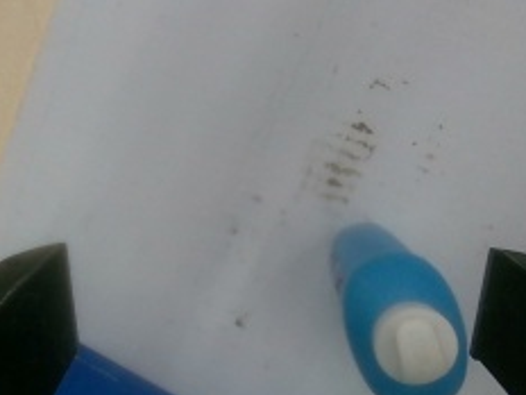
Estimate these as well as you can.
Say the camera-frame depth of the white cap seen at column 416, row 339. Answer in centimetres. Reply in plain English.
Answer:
From where the picture was taken, the white cap seen at column 416, row 339 is about 19.3 cm away.
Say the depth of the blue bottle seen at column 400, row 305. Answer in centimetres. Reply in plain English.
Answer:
From where the picture was taken, the blue bottle seen at column 400, row 305 is about 20.4 cm away.
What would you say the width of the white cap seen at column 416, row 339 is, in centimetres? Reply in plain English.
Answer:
The white cap seen at column 416, row 339 is approximately 3.2 cm in width.
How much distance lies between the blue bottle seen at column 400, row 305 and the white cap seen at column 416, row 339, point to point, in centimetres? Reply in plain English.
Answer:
From the blue bottle seen at column 400, row 305 to the white cap seen at column 416, row 339 it is 1.6 cm.
